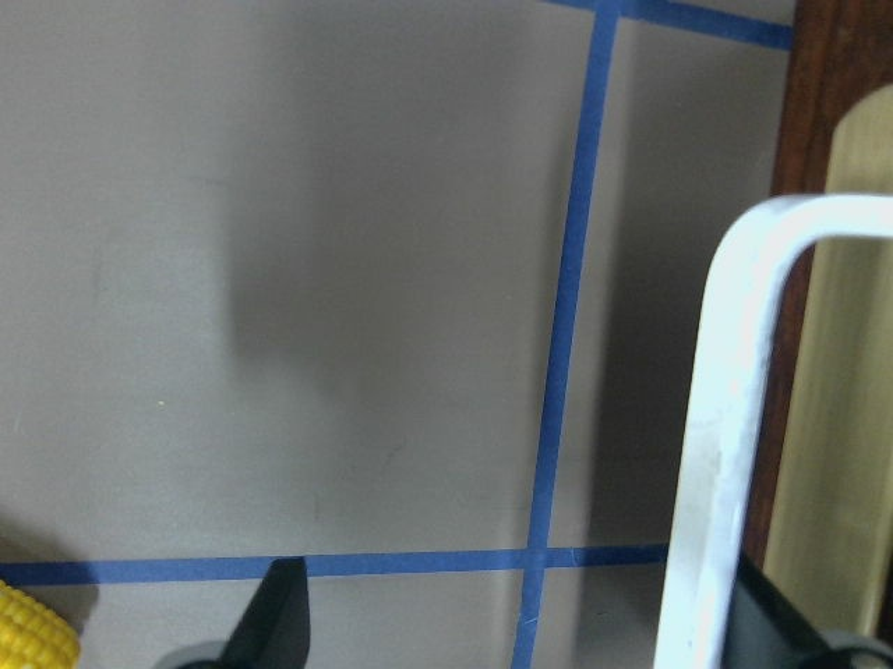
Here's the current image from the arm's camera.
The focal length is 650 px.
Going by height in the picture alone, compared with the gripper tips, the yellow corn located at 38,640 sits lower.
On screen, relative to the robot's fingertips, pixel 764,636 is lower.
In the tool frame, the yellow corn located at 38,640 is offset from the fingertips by 6 inches to the left, 2 inches down and 2 inches forward.
